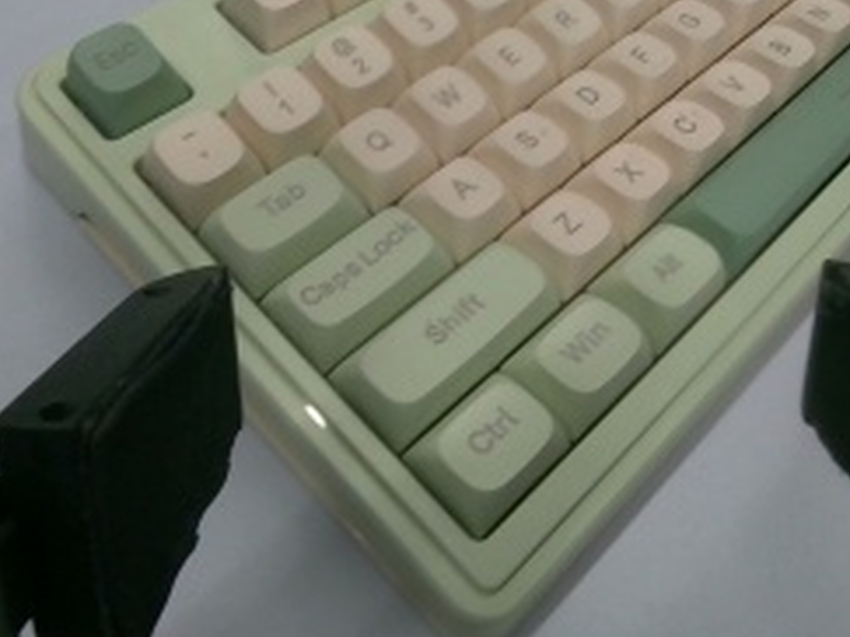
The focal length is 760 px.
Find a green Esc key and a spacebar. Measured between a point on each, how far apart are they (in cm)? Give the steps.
Green Esc key: at (120, 85), depth ≈ 14.6 cm
Spacebar: at (757, 190), depth ≈ 15.3 cm
Gap across the image ≈ 12.7 cm
Depth gap = 15.3 − 14.6 = 0.7 cm
Straight-line distance = √(gap across the image² + depth gap²) = √(12.7² + 0.7²) = 12.7 cm
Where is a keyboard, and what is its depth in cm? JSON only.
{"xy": [522, 124], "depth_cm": 15.7}
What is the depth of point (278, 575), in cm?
13.4
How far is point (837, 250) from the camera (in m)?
0.157
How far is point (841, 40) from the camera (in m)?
0.182
